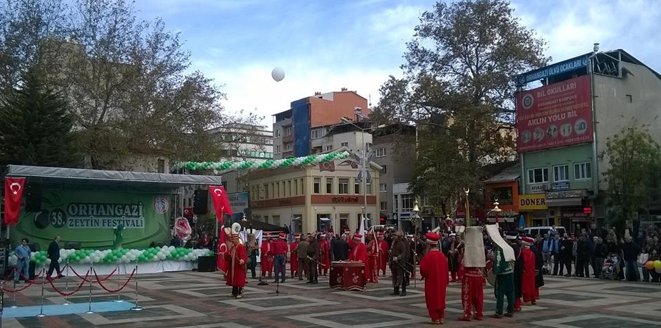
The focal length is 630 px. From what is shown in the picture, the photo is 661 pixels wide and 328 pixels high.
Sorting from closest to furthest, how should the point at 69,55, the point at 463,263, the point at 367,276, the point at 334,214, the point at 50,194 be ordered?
the point at 463,263
the point at 367,276
the point at 50,194
the point at 69,55
the point at 334,214

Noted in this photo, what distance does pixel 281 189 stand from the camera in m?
55.4

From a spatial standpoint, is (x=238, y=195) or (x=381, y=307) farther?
(x=238, y=195)

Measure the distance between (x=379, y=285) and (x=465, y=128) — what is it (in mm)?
23603

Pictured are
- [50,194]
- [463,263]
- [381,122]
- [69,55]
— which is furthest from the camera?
[381,122]

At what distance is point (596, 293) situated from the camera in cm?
1602

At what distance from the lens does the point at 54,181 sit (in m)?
25.2

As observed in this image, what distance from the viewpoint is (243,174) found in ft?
177

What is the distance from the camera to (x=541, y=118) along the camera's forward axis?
4028cm

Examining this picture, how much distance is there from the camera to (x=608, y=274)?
19953 mm

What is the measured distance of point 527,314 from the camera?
12422 mm

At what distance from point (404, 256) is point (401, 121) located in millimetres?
27418

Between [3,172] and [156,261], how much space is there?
664 cm

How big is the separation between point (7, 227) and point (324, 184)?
3085cm

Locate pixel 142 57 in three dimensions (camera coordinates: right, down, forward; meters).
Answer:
(-9.45, -5.35, 31.36)

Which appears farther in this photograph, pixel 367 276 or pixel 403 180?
pixel 403 180

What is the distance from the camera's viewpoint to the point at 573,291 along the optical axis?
16.8 metres

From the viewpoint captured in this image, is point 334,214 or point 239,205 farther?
point 334,214

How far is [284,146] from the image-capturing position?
75125mm

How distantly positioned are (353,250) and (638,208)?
72.3 ft

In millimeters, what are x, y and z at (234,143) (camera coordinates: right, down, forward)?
(-6649, -1430, 43281)

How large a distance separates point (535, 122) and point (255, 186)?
27.8 metres

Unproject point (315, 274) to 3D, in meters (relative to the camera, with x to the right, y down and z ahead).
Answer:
(-0.49, 3.53, 19.89)
